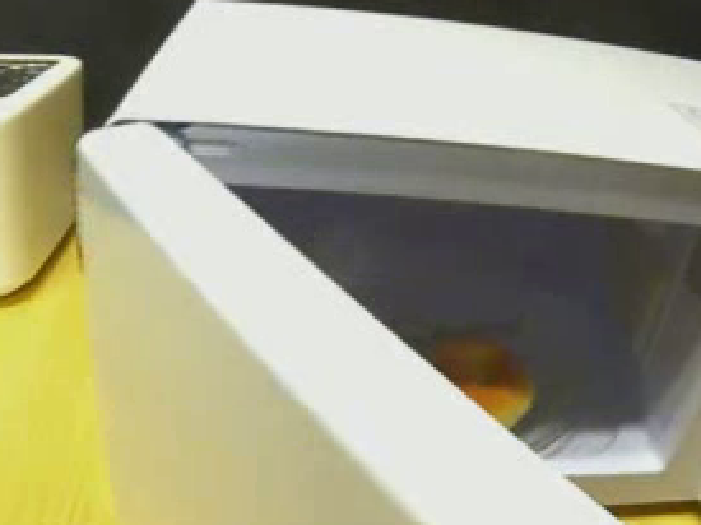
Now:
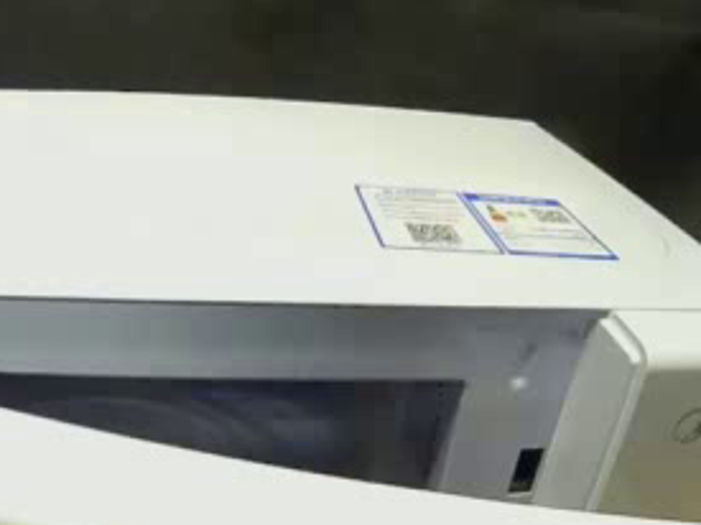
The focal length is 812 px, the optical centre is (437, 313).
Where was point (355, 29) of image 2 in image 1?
out of view
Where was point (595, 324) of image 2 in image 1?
out of view
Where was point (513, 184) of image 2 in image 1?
out of view
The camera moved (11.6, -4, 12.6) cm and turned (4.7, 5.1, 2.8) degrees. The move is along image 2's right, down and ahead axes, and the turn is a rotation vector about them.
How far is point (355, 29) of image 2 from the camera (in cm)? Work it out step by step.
Match in image 1: out of view, so can't triangulate
Depth ≈ 59.5 cm
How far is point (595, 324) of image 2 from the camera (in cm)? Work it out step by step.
Match in image 1: out of view, so can't triangulate
Depth ≈ 23.3 cm
